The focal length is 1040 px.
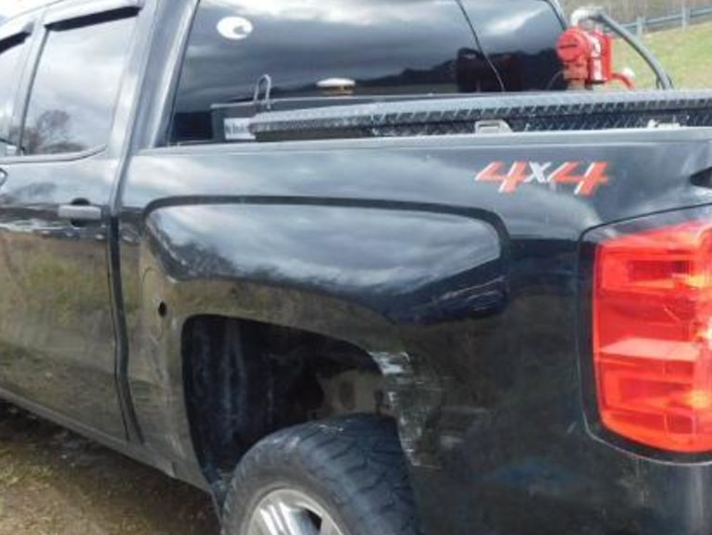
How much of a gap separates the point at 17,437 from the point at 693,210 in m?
4.27

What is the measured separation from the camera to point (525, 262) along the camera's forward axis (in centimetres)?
174

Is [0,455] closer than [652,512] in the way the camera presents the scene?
No

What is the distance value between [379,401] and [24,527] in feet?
6.73

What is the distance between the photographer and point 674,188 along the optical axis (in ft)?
5.16

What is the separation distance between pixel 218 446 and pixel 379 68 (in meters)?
1.28

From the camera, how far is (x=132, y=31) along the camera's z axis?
3.18m

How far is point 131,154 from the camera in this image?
2969mm

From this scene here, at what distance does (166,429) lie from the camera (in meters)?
2.90

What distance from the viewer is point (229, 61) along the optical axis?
3071mm

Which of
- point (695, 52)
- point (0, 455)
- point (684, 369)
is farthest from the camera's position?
point (695, 52)

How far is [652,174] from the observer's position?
1595mm

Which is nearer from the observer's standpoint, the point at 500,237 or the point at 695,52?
the point at 500,237

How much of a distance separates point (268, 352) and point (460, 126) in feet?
2.53

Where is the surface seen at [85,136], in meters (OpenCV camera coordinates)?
(-0.80, -0.39, 3.31)

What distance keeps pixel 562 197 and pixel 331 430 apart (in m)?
0.90

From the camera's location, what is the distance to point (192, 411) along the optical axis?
9.15ft

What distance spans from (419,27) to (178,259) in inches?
49.0

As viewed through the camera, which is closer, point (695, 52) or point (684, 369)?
point (684, 369)

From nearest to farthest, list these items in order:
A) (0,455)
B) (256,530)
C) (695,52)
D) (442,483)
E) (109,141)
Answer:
(442,483) → (256,530) → (109,141) → (0,455) → (695,52)

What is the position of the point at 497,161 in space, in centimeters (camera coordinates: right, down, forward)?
(25, -19, 184)

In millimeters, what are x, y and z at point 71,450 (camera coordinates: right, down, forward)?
(-1264, 829, 4915)

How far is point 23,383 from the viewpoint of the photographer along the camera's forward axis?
381 centimetres
